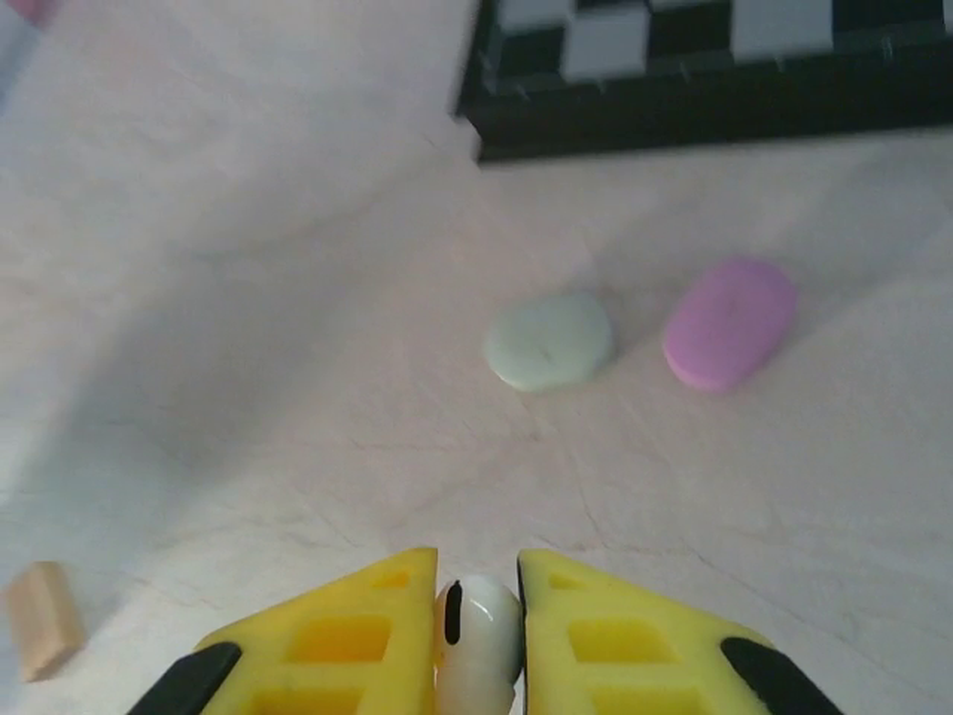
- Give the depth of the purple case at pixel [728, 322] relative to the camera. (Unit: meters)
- 0.242 meters
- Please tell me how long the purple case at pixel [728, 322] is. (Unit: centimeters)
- 6.1 centimeters
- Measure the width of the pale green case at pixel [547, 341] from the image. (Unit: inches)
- 1.6 inches
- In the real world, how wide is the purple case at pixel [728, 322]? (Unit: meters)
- 0.042 meters
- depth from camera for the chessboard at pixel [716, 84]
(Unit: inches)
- 10.5 inches
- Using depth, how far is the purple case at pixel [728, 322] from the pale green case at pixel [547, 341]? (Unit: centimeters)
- 7.7 centimeters
